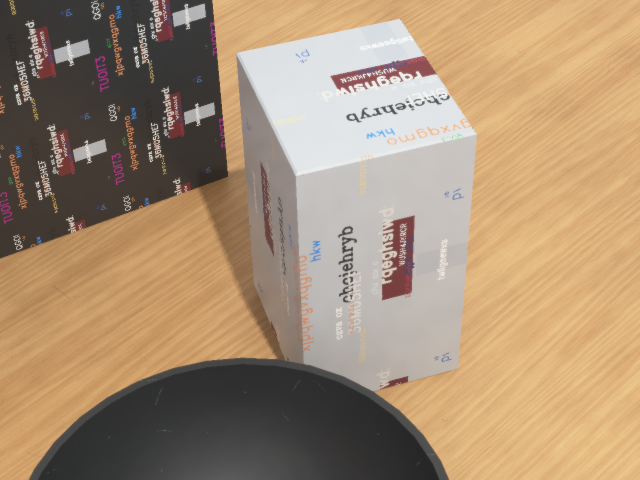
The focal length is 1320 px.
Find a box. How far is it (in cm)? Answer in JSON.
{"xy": [357, 202], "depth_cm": 45.2}
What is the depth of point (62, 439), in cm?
44.0
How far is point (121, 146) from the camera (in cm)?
57.8
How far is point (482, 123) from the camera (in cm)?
64.6
